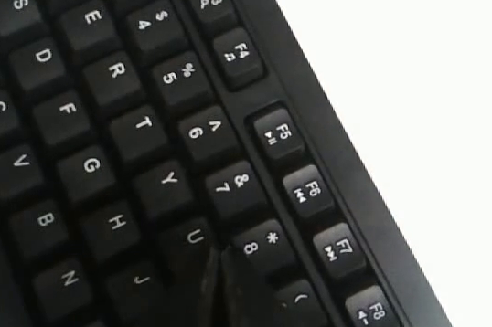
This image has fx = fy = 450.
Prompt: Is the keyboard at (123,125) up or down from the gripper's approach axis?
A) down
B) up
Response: B

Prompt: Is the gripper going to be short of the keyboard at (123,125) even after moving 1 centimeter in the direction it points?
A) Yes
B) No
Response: A

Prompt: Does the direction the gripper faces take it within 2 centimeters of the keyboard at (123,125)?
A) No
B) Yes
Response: A

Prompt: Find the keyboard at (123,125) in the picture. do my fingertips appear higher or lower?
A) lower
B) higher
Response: A

